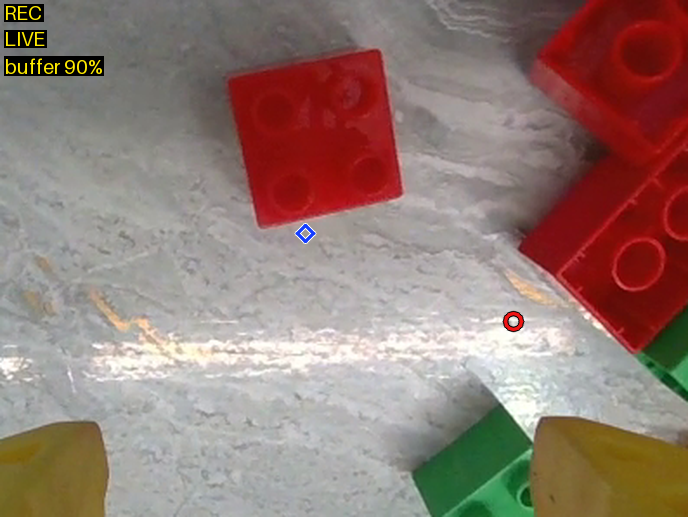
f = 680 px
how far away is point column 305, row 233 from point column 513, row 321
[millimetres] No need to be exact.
~61 mm

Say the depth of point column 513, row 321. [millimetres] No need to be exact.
~183 mm

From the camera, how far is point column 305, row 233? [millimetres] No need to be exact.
~163 mm

